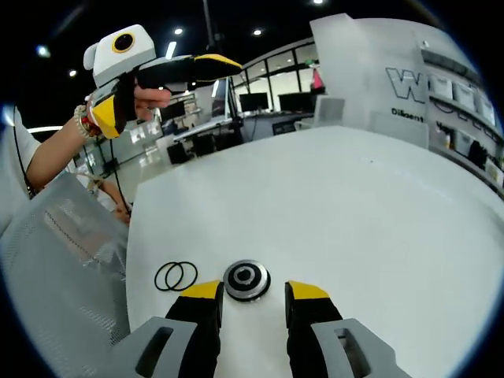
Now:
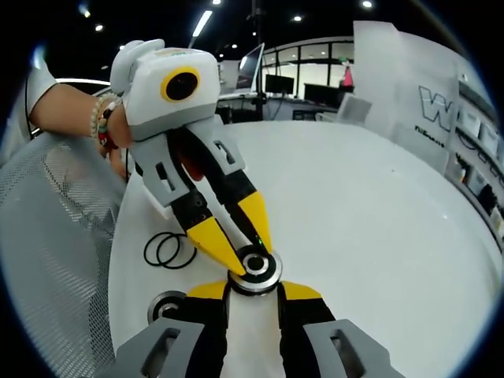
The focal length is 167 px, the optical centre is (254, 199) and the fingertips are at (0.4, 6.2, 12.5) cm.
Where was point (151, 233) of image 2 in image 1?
[159, 264]
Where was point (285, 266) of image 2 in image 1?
[273, 272]
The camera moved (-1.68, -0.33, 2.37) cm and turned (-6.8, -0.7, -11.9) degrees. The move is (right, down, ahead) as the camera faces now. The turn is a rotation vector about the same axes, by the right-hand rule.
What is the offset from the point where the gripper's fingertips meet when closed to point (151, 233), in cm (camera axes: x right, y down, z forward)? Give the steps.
In image 1: (159, 264)
Lens distortion: too large to triangulate
Depth by eye ≈ 16.0 cm
Right of the camera ≈ -11.6 cm
Down from the camera ≈ 3.8 cm
Offset = (right, down, depth) − fingertips = (-11.6, 3.8, 16.0) − (0.4, 6.2, 12.5) = (-12.0, -2.4, 3.5) cm
If I closed now, would that point be between the fingertips? no
